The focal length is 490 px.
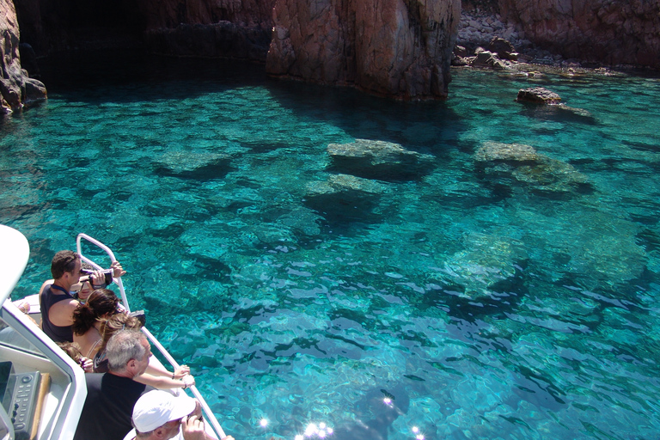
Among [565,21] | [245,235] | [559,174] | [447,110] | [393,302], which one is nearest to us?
[393,302]

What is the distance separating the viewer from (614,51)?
94.1ft

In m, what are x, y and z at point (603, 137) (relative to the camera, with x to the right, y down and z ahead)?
(7.93, -2.40, 14.06)

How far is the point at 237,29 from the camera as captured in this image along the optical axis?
28797 mm

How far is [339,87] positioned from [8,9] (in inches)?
467

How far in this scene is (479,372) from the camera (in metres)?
5.22

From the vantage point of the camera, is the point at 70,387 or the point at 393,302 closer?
the point at 70,387

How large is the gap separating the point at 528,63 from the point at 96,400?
31.1m

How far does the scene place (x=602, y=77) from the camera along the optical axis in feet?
80.9

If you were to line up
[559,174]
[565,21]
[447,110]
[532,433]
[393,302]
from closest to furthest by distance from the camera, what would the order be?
1. [532,433]
2. [393,302]
3. [559,174]
4. [447,110]
5. [565,21]

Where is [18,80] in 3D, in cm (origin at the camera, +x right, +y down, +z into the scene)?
(-963, -432, 1500)

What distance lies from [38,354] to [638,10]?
110 ft

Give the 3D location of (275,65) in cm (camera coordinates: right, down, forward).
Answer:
(-246, -696, 2189)

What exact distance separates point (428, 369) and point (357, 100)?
46.5 ft

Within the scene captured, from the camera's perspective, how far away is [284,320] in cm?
594

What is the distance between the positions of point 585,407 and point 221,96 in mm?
16391

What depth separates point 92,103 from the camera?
1655cm

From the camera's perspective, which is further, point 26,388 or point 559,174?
point 559,174

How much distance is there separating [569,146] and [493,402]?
33.6ft

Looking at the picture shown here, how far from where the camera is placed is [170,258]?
23.7 ft

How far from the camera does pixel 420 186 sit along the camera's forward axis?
10242 mm

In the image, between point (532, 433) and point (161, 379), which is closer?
point (161, 379)

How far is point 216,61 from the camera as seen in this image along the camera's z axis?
2869 centimetres
